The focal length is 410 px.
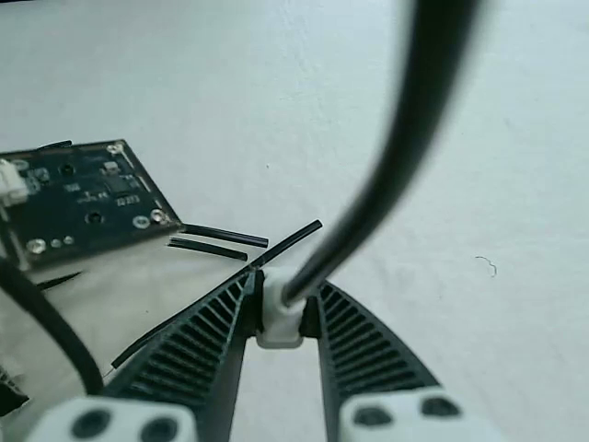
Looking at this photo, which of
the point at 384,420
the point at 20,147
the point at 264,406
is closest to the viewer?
the point at 384,420

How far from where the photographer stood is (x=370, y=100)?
1.026 feet

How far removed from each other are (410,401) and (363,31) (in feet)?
1.142

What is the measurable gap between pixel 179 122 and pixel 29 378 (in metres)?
0.181

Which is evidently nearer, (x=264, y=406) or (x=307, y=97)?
(x=264, y=406)

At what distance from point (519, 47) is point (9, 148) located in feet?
1.311

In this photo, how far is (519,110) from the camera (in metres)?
0.311

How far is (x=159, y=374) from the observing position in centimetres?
8.6

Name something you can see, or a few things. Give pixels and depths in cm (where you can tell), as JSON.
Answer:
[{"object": "black lead", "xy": [405, 138]}, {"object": "small white plug", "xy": [278, 320], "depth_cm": 12.5}]

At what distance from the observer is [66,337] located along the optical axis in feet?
0.690

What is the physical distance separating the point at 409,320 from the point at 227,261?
10.5 centimetres

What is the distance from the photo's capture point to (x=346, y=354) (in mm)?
95

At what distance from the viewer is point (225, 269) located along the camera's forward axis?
23.3cm

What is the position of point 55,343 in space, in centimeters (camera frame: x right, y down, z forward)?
(-12.5, 6.2, 20.9)

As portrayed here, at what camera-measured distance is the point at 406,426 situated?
0.232ft

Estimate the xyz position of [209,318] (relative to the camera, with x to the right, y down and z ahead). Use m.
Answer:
(-0.024, 0.025, 0.107)

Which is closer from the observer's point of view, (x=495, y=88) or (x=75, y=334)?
(x=75, y=334)

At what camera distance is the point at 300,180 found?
0.270 m
